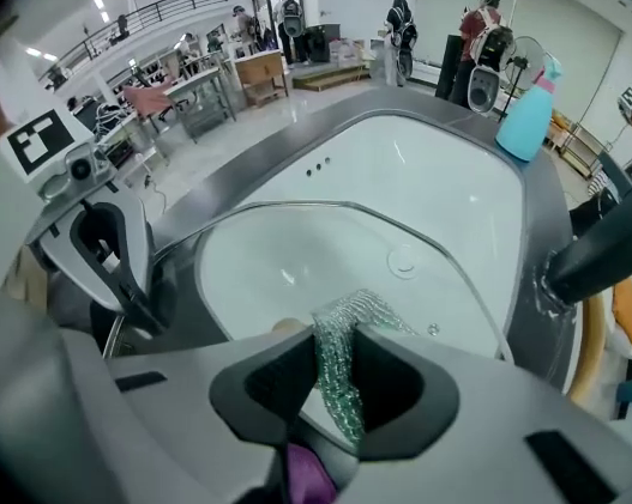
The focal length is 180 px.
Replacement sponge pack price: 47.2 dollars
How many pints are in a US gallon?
There are 8 US pints in a US gallon.

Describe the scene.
A gripper holds a shiny greenish mesh-like cloth against a clear glass plate or lid over a white sink with a dark grey rim. A spray bottle stands on the rim. Behind it is a bright, busy room with desks, equipment and people wearing backpacks.

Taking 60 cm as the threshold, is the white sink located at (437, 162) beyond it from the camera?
No

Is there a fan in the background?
Yes, a standing fan.

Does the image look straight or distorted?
Distorted, like a fisheye view.

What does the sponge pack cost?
47.2 dollars.

